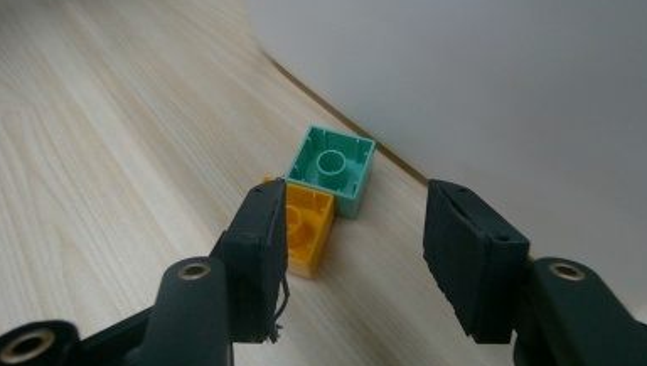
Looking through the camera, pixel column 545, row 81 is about 9 cm away.
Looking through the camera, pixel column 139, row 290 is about 16 cm away.
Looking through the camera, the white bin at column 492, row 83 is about 10 cm away.
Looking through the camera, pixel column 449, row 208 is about 8 cm away.
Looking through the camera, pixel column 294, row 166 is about 16 cm away.
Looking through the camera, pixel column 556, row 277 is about 6 cm away.
